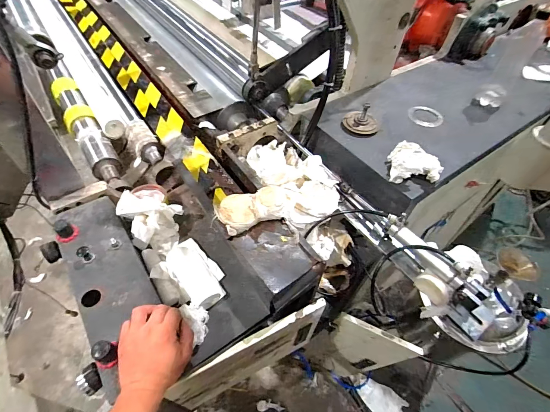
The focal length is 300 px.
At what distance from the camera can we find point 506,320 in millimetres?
926

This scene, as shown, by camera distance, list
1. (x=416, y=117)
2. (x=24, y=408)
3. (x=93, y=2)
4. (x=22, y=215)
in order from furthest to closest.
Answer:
(x=22, y=215) → (x=93, y=2) → (x=416, y=117) → (x=24, y=408)

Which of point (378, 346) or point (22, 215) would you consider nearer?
point (378, 346)

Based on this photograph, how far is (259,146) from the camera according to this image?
0.840m

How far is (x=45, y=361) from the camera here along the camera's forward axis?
1.354 m

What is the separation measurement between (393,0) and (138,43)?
899 mm

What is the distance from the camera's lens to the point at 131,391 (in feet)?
1.276

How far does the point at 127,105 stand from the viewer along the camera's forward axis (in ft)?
2.984

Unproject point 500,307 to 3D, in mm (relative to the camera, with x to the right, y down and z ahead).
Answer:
(679, 308, 902)

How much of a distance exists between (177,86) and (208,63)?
0.161m

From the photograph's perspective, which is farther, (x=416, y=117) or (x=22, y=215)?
(x=22, y=215)

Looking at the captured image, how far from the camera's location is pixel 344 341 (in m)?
1.064

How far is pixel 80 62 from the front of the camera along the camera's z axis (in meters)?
1.047

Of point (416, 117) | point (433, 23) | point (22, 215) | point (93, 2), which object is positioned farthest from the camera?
point (22, 215)

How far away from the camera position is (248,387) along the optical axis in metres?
1.297

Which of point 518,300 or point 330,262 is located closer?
point 330,262

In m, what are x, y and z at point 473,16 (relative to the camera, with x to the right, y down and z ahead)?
(0.696, -0.666, 1.050)

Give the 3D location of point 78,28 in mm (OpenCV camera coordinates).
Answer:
(-807, -730, 1230)

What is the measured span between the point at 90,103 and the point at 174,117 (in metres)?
0.290

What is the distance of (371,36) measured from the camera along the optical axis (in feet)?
2.713

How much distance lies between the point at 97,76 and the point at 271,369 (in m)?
1.370

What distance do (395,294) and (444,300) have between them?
1.107 meters

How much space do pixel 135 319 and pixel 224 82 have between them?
2.588ft
